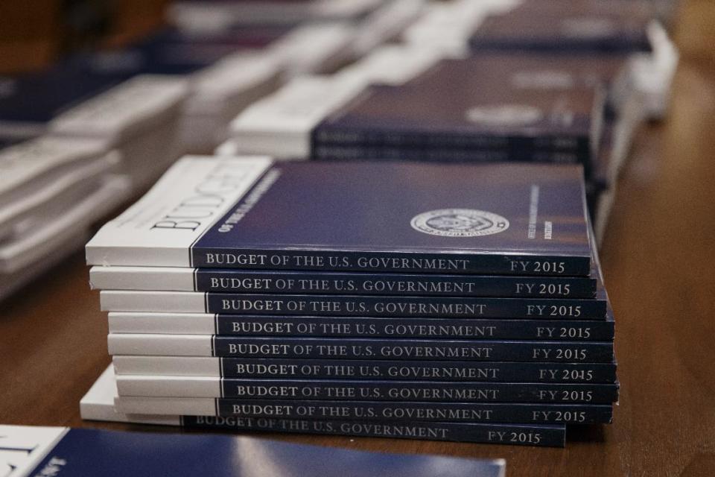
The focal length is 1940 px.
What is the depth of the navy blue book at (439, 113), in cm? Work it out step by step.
Opposite edges: (314, 127), (600, 141)
Actual size ~ 16.6 cm
Apparent size = sqrt((600 - 314)**2 + (141 - 127)**2) = 286 px
Depth = focal length * actual size / apparent size = 1940 * 16.6 / 286 = 112.6 cm
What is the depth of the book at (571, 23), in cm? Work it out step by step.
Opposite edges: (474, 29), (647, 28)
Actual size ~ 15.0 cm
Apparent size = sqrt((647 - 474)**2 + (29 - 28)**2) = 173 px
Depth = focal length * actual size / apparent size = 1940 * 15.0 / 173 = 168.2 cm
